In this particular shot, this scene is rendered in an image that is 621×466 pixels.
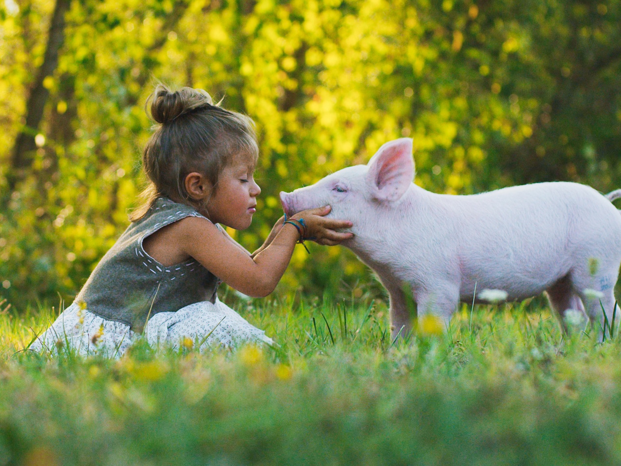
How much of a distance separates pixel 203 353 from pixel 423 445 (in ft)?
4.55

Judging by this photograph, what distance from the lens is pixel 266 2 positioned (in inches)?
250

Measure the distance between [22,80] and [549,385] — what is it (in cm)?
616

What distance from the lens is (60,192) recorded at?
630cm

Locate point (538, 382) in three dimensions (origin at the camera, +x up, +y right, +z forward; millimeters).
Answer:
(-414, 629, 2006)

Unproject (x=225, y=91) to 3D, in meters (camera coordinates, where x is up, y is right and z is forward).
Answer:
(1.26, -0.76, 6.61)

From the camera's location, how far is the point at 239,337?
3.13 meters

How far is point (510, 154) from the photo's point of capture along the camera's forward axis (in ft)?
32.6

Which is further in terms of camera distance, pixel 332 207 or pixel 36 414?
pixel 332 207

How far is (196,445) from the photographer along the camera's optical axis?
1.46 metres

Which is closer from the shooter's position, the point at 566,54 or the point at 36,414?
the point at 36,414

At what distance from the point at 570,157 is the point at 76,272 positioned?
6.98 meters

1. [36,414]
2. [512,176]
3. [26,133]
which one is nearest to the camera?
[36,414]

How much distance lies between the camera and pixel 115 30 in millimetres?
6628

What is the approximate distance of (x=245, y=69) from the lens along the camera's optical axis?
661 centimetres

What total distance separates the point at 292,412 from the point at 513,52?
313 inches

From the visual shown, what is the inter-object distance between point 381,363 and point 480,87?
6.41m

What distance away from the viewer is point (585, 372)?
2044 millimetres

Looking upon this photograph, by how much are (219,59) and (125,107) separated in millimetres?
933

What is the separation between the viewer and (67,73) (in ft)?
23.6

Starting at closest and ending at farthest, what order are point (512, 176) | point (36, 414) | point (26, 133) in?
point (36, 414) < point (26, 133) < point (512, 176)

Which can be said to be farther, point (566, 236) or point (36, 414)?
point (566, 236)

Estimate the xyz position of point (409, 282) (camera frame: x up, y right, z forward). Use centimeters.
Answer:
(-21, 42, 311)
